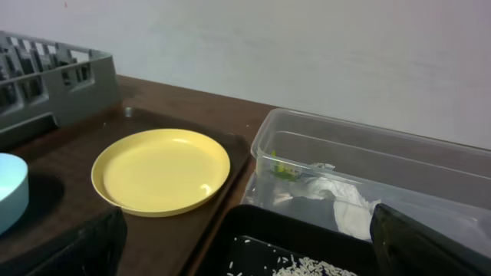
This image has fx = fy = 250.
How far forward is the plate at (x=161, y=171), measured from the fingertips along where the gripper points?
A) 2.6 cm
B) 5.4 cm
C) 11.3 cm
D) 23.7 cm
Answer: D)
Distance of the light-blue bowl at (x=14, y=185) from the lens?
A) 10.9 cm
B) 26.6 cm
C) 17.0 cm
D) 7.0 cm
Answer: B)
L/R offset to the light-blue bowl from the tips?
A) 24.8 cm to the right
B) 24.8 cm to the left
Answer: B)
